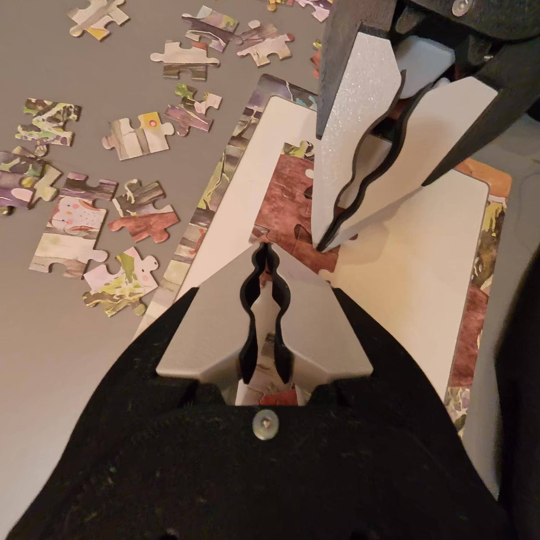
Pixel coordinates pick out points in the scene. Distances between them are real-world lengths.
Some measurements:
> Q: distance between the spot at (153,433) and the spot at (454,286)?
0.196 meters
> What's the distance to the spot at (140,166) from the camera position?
0.158 meters
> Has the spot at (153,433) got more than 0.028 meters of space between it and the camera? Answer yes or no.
yes
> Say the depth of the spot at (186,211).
0.156 meters
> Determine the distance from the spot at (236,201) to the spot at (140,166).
0.071 meters
